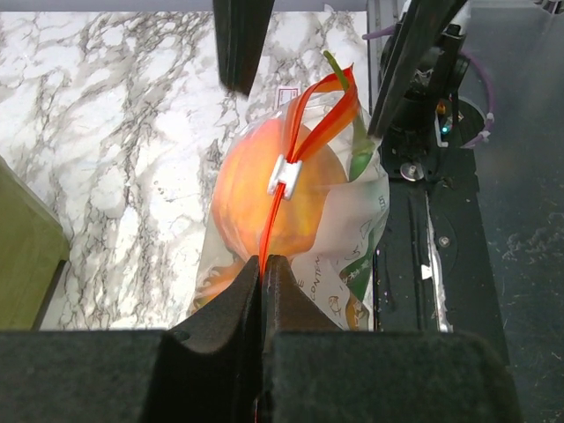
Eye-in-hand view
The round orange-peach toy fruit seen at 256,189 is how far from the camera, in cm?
16.2
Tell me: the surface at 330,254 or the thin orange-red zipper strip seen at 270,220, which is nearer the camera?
thin orange-red zipper strip seen at 270,220
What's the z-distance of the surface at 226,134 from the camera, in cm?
52.8
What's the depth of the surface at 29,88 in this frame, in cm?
60.4
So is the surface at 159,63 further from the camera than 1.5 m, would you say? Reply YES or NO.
NO
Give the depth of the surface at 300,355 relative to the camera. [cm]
3.2
